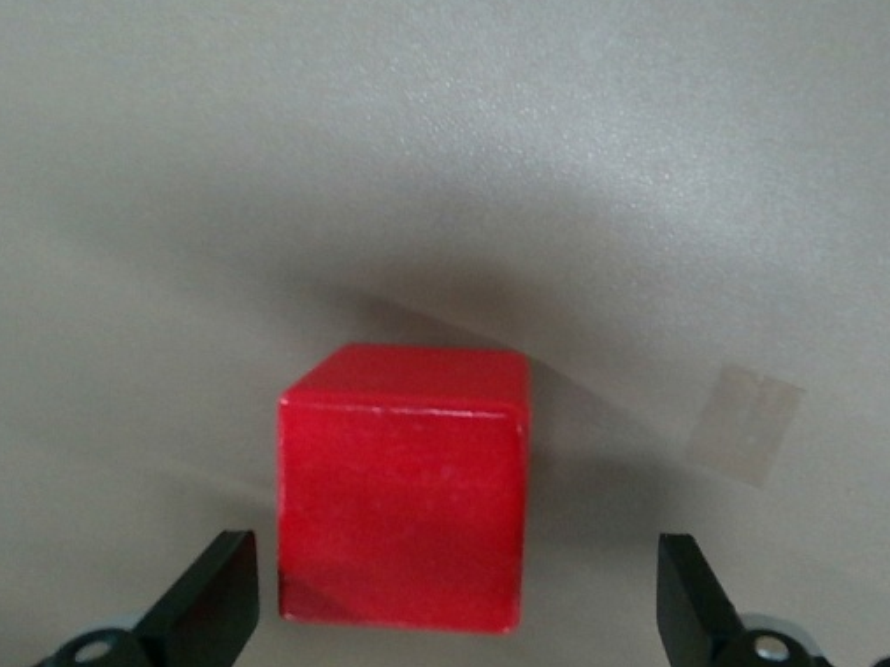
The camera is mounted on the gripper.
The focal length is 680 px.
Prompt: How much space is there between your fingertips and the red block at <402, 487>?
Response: Approximately 0.042 m

